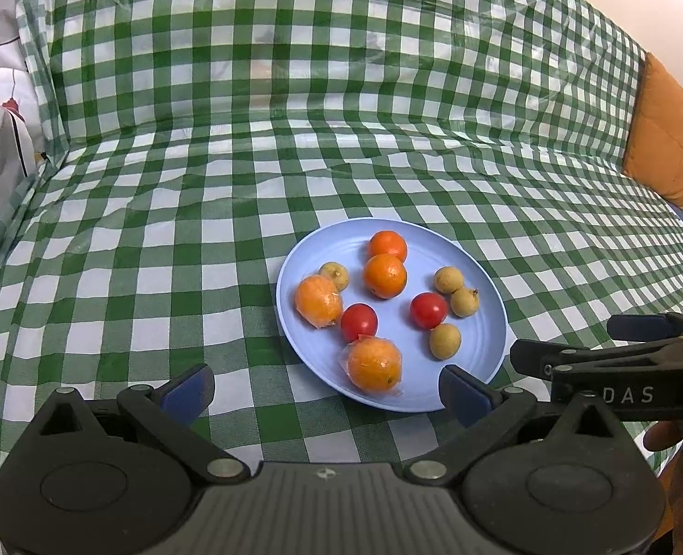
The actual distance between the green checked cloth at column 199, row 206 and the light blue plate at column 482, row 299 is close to 0.30 m.
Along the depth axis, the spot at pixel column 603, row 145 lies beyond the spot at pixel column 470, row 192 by 0.26 m.
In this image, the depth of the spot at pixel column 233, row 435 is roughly 0.20 m.
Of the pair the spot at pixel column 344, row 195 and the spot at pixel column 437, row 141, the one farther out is the spot at pixel column 437, row 141.
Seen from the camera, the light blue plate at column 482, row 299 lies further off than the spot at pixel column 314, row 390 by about 0.07 m.
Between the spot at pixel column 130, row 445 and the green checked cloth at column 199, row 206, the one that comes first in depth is the spot at pixel column 130, row 445.
